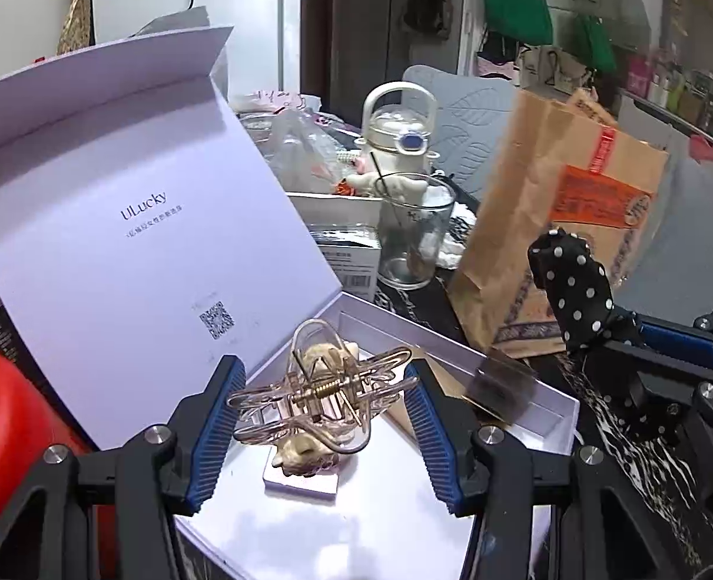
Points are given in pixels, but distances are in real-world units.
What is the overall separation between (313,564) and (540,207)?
28.7cm

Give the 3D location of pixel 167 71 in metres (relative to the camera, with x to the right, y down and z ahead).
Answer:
(-0.139, -0.164, 0.207)

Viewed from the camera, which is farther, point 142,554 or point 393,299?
point 393,299

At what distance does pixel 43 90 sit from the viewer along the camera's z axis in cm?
12.6

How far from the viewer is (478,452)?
78mm

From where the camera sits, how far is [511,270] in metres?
0.270

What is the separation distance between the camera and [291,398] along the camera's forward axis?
91 mm

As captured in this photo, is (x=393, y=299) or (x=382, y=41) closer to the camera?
(x=393, y=299)

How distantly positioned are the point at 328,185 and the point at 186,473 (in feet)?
1.213

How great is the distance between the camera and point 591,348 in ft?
0.338

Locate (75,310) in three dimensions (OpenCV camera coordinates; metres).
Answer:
(-0.156, 0.014, 0.157)

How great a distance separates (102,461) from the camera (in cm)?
6.5

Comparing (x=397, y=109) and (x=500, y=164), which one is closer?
(x=500, y=164)

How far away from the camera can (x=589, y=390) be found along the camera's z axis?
0.311m

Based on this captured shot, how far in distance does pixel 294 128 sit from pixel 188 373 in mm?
282

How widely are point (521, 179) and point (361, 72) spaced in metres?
3.297

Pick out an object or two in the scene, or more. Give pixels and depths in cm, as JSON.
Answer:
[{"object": "gold hair clip", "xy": [322, 402], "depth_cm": 9.8}, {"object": "small lilac case", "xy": [302, 485], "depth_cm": 21.7}, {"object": "open lilac box", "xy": [136, 264], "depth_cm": 18.9}]

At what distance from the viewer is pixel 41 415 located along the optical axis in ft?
0.371
